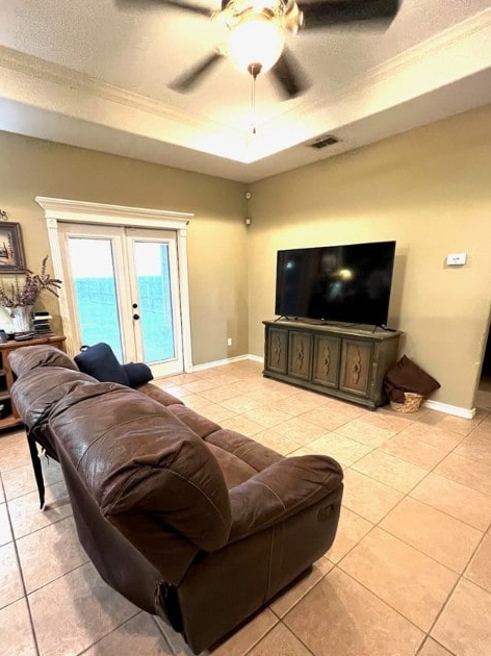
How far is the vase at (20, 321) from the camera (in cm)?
299.8
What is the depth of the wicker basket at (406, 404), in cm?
319.7
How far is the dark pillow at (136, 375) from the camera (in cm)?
277.1
